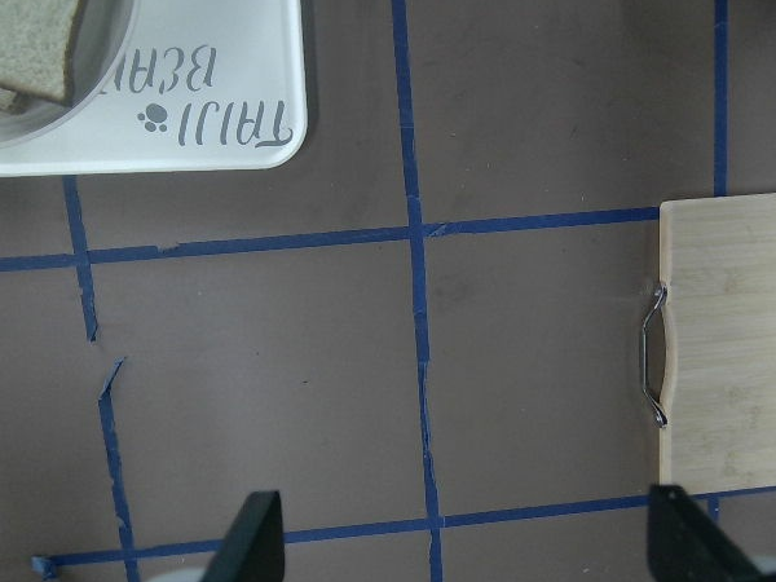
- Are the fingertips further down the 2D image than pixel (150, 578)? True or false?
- False.
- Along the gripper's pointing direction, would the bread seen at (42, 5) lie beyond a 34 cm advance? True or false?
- False
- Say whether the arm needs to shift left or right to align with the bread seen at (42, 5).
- Left for the bread seen at (42, 5).
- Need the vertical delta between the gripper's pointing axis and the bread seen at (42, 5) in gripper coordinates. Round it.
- 20 cm up in the tool frame.
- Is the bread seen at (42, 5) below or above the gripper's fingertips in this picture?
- In the picture, the bread seen at (42, 5) is above the gripper's fingertips.
